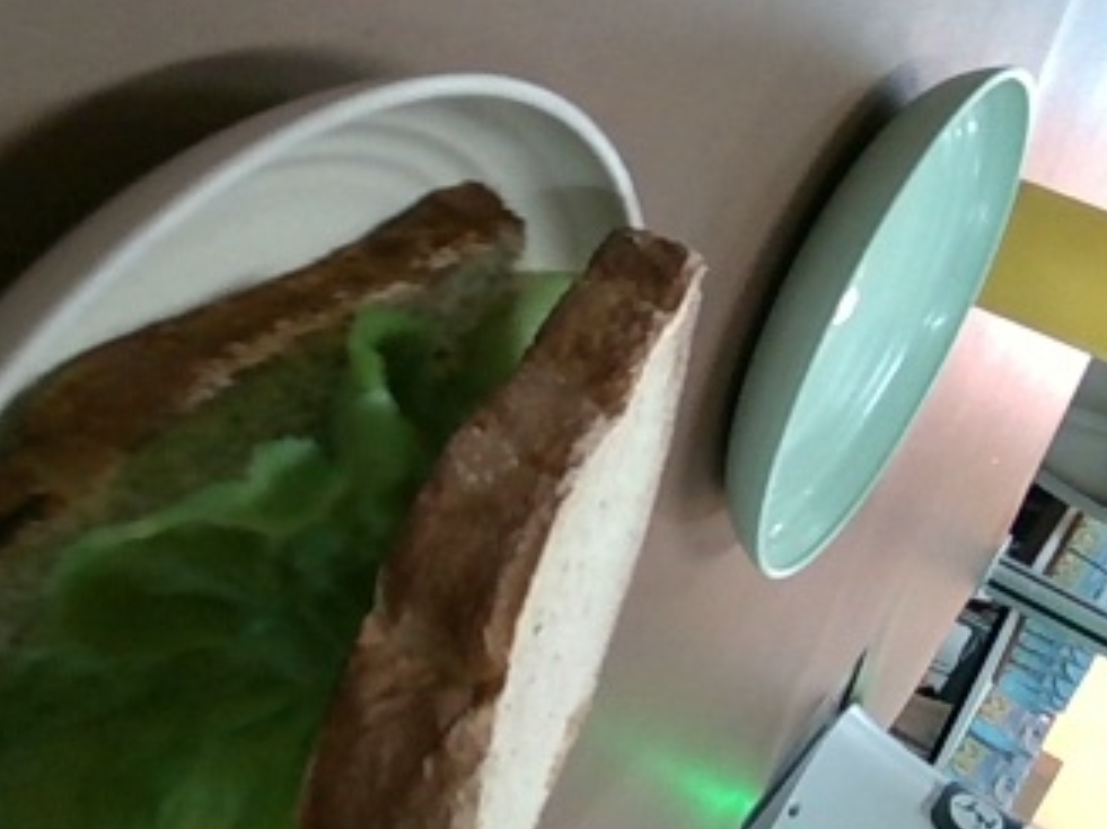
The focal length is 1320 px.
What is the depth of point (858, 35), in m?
0.382
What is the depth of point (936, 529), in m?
1.005
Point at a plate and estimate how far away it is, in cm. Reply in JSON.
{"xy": [925, 225], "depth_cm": 51.0}
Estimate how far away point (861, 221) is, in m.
0.393
